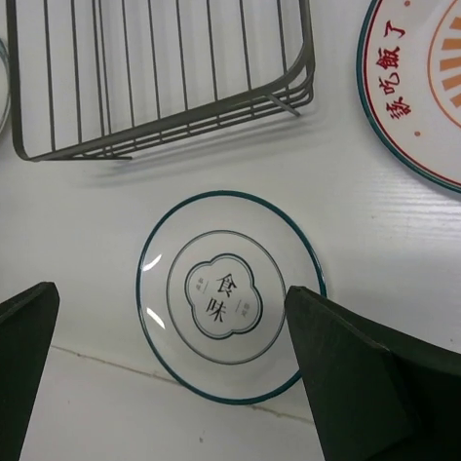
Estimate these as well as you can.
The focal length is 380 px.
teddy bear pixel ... Teddy bear not visible.
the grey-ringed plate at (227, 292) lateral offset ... Right by 50 millimetres.
